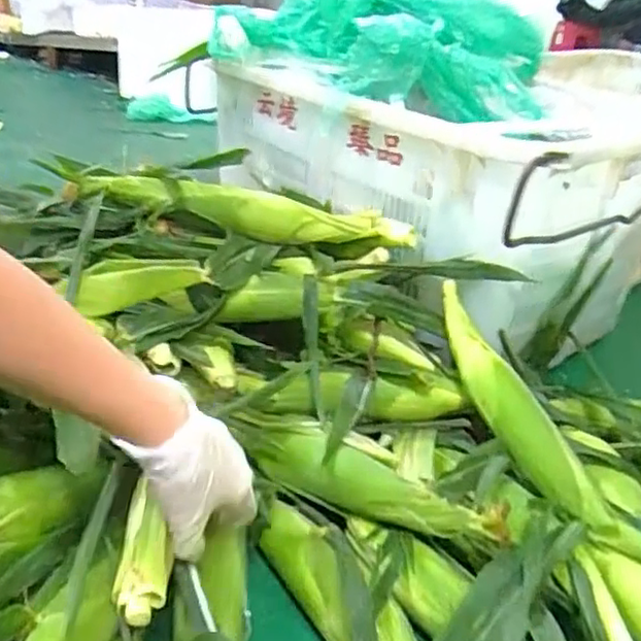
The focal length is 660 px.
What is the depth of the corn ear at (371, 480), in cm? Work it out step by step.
Edges: (254, 429), (495, 539)
Physical span ≈ 25.5 cm
Span in pixels = √((495 - 254)² + (539 - 429)²) = 265 px
Distance = focal length × physical span / span in pixels = 660 × 25.5 / 265 = 63.5 cm
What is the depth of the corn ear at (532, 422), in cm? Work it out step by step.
Edges: (443, 286), (605, 524)
Physical span ≈ 29.4 cm
Span in pixels = √((605 - 443)² + (524 - 286)²) = 288 px
Distance = focal length × physical span / span in pixels = 660 × 29.4 / 288 = 67.4 cm
